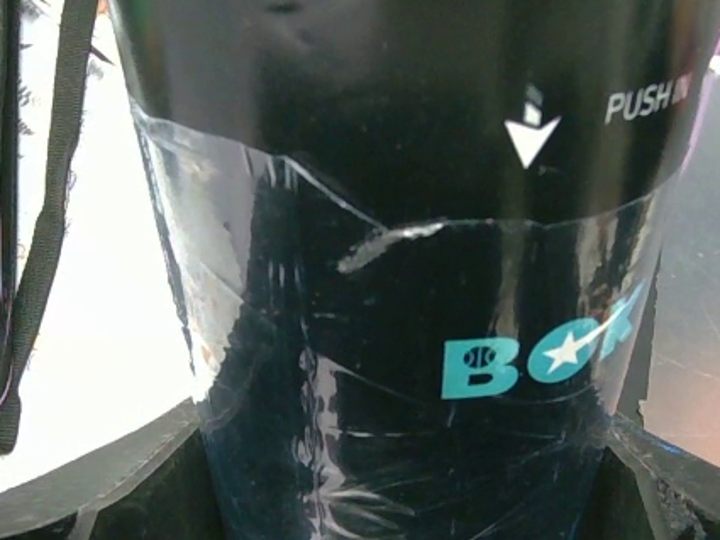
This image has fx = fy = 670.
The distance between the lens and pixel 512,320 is 6.8 centimetres.
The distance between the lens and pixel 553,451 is 8.4 centimetres.
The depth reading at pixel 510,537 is 8.9 centimetres.
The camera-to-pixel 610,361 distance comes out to 8.3 centimetres.
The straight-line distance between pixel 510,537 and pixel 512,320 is 3.9 centimetres.
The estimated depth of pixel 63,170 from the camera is 41.8 centimetres.
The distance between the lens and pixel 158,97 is 6.8 centimetres.
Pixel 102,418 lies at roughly 37.1 centimetres from the camera.
